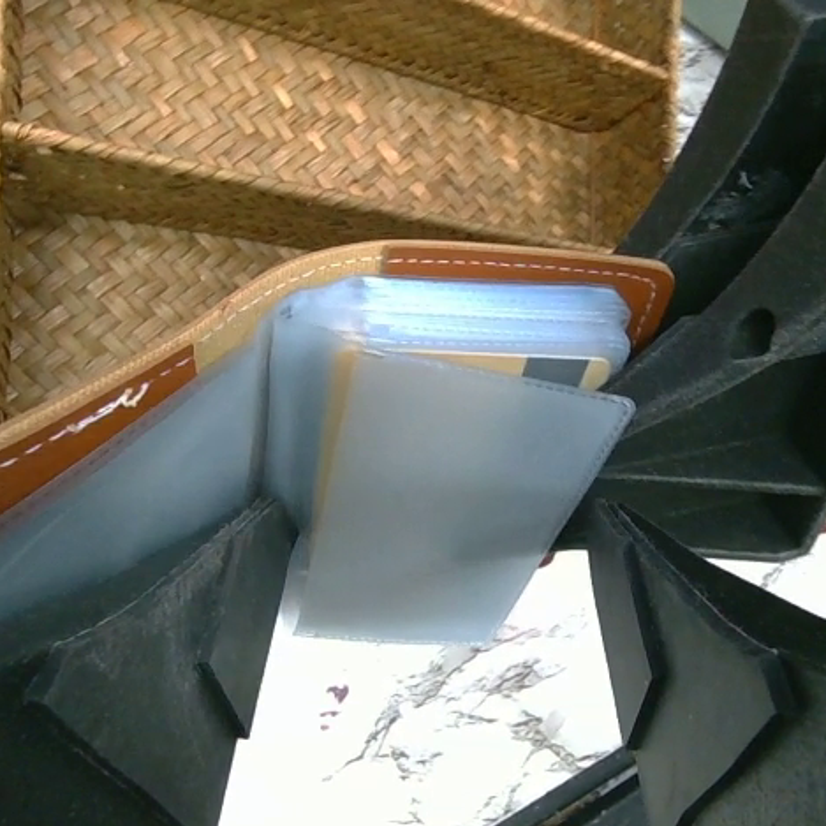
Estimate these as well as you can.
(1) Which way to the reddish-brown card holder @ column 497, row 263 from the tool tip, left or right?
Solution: Right.
